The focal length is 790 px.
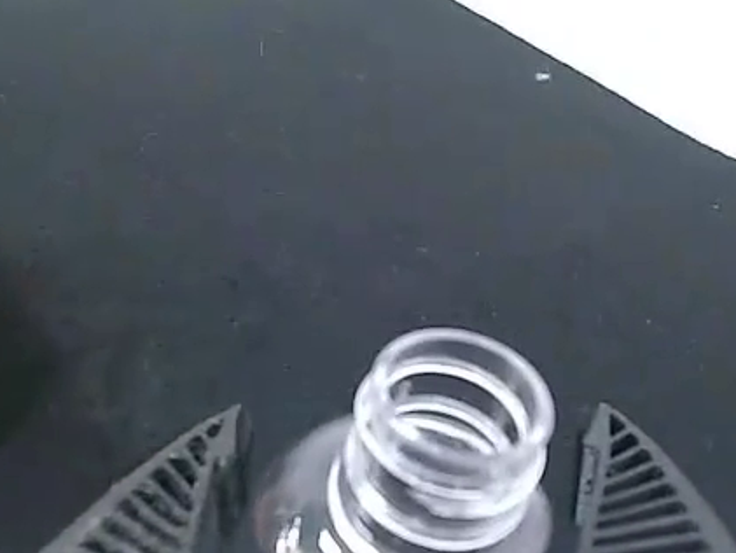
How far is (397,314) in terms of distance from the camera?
0.26 meters

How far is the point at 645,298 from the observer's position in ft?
0.97

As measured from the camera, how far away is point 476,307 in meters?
0.27

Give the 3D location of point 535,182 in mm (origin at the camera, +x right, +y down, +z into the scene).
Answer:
(70, -39, 337)

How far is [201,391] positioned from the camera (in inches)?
8.62

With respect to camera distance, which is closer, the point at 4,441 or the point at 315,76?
the point at 4,441

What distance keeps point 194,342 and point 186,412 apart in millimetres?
26

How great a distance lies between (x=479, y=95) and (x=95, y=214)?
0.20m

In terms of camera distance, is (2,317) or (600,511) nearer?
(600,511)

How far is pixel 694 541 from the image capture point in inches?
3.61

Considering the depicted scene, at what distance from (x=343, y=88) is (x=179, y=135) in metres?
0.09

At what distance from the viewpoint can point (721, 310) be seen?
0.30 metres

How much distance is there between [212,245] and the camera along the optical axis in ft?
0.87

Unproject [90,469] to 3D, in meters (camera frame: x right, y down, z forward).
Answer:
(-0.069, 0.048, 0.194)

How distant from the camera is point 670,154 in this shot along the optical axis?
38.3 centimetres

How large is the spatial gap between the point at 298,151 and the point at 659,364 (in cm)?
15.6

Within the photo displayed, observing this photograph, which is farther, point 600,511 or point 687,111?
point 687,111

